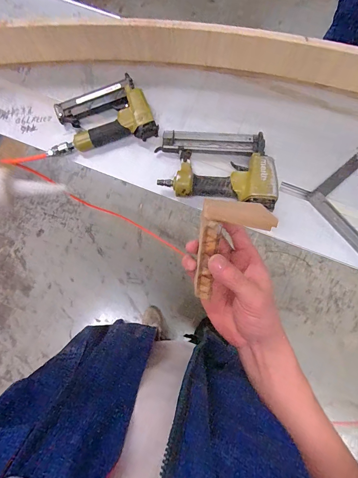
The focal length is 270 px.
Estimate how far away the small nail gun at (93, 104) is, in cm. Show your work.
Endpoints: (46, 154), (151, 108)
True size ≈ 24.5 cm
Size in the image = √((151 − 46)² + (154 − 108)²) = 115 px
Depth = focal length × true size / size in the image = 270 × 24.5 / 115 = 57.5 cm
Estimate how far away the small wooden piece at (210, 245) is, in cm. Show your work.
Endpoints: (206, 199), (206, 299)
True size ≈ 9.7 cm
Size in the image = 299 − 199 = 100 px
Depth = focal length × true size / size in the image = 270 × 9.7 / 100 = 26.2 cm
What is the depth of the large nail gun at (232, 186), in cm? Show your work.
Endpoints: (156, 182), (278, 184)
True size ≈ 24.8 cm
Size in the image = √((278 − 156)² + (184 − 182)²) = 122 px
Depth = focal length × true size / size in the image = 270 × 24.8 / 122 = 54.9 cm
